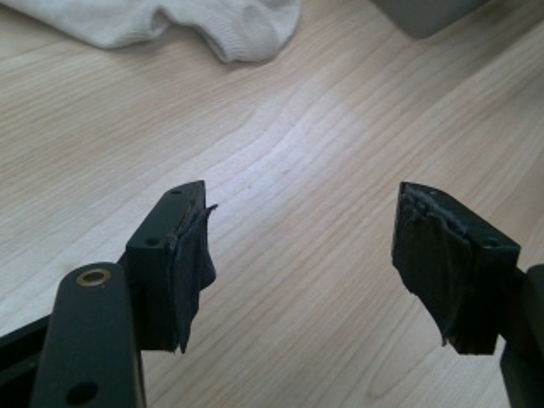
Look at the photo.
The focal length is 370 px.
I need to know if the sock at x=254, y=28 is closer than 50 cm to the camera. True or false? True
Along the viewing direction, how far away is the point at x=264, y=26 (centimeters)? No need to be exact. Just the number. 20
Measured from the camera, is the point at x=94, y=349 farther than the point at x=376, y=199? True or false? False
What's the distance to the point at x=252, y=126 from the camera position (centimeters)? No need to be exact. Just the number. 18
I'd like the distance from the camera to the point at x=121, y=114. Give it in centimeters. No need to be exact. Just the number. 17
